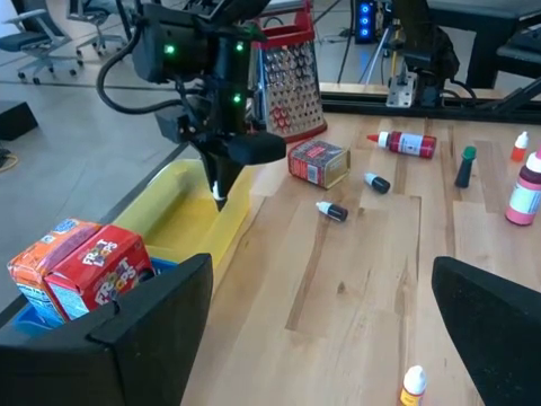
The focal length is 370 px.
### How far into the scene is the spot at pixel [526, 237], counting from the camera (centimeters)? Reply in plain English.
The spot at pixel [526, 237] lies at roughly 39 centimeters from the camera.

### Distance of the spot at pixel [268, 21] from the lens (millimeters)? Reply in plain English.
From the viewpoint of this photo, the spot at pixel [268, 21] is 578 millimeters away.

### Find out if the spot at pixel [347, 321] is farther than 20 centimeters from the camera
Yes.

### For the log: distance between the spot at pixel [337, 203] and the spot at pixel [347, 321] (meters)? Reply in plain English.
distance from the spot at pixel [337, 203] to the spot at pixel [347, 321] is roughly 0.17 meters

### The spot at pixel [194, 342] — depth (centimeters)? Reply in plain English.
The spot at pixel [194, 342] lies at roughly 9 centimeters from the camera.

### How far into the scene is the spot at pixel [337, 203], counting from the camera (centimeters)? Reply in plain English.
From the viewpoint of this photo, the spot at pixel [337, 203] is 47 centimeters away.

